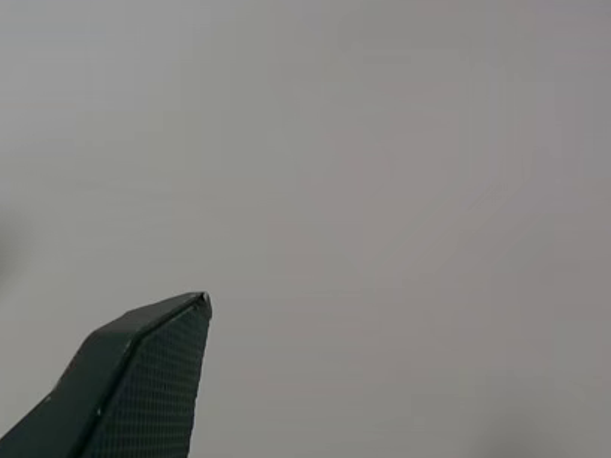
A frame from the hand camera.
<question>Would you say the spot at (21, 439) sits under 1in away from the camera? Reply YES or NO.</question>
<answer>NO</answer>
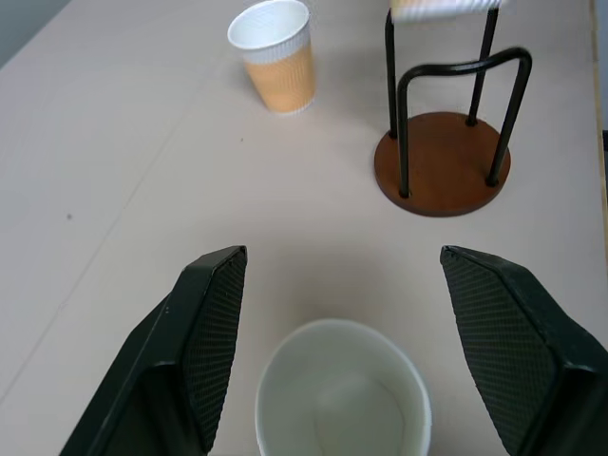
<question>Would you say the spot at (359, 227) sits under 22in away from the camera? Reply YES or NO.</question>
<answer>YES</answer>
